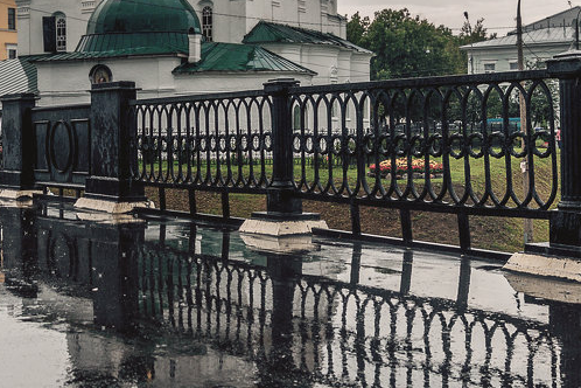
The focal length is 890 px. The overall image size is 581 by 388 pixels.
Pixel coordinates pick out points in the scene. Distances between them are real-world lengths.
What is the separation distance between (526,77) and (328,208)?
2485 centimetres

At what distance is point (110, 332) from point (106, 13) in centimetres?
4221

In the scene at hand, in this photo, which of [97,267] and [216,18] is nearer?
[97,267]

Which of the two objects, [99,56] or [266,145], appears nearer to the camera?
[266,145]

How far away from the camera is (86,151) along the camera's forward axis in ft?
36.1

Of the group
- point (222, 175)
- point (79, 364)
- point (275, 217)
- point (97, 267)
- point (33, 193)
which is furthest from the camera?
point (33, 193)

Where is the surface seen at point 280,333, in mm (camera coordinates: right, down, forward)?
(-61, 710, 4674)

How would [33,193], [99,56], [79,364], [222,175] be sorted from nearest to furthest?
[79,364] → [222,175] → [33,193] → [99,56]

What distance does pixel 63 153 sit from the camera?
11.6m

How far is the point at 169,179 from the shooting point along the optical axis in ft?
32.8

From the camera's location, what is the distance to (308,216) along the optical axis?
26.5ft

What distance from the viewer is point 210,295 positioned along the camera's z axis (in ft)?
18.6

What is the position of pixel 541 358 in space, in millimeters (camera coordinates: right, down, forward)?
(1104, 726, 4266)

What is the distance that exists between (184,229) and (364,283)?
336 centimetres

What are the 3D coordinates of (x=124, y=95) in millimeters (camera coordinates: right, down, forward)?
(-1967, -1164, 10397)

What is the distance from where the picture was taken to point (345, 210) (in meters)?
31.7

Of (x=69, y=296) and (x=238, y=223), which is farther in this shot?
(x=238, y=223)

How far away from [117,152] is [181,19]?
115 feet

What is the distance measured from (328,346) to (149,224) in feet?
17.5

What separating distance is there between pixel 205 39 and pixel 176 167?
41.1m

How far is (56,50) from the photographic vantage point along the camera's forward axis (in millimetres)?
54765

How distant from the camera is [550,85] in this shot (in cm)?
628

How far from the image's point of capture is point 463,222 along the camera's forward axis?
24.9ft
